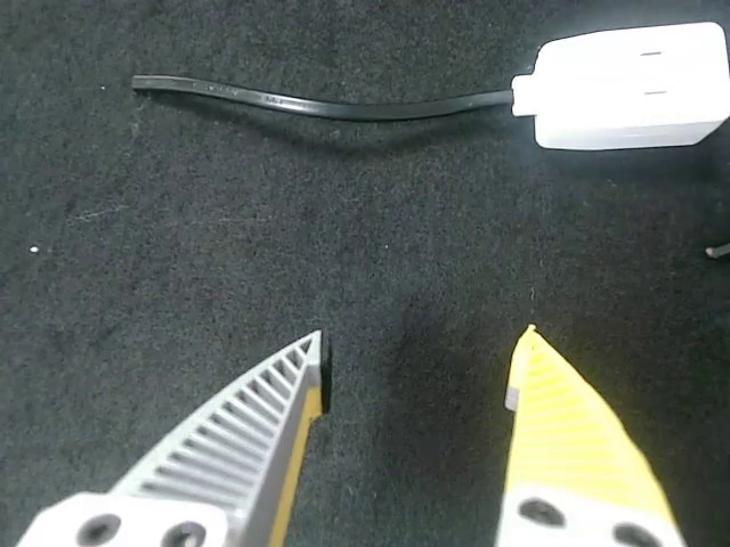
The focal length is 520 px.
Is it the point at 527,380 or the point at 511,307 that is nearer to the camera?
the point at 527,380

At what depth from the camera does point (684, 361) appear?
151 millimetres

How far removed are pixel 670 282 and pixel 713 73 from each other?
5.9 cm

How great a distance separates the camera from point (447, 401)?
0.15 meters

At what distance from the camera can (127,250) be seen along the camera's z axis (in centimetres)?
17.1

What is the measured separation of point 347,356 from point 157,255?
0.07 metres

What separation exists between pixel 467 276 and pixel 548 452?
7.2 centimetres

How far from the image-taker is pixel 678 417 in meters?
0.15

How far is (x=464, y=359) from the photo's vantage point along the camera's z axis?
0.16m

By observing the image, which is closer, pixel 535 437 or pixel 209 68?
pixel 535 437

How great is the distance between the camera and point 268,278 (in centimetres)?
16.5

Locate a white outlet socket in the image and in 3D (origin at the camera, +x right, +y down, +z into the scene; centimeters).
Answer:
(633, 86), at (7.8, -5.1, 14.6)

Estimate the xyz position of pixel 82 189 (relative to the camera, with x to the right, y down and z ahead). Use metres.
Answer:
(-0.091, -0.026, 0.176)

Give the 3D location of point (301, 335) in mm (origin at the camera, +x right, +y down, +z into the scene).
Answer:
(-16, 21, 162)

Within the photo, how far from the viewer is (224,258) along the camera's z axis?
0.17 metres

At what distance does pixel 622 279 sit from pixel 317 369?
99mm

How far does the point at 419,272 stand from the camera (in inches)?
6.36

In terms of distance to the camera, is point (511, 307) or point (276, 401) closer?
point (276, 401)
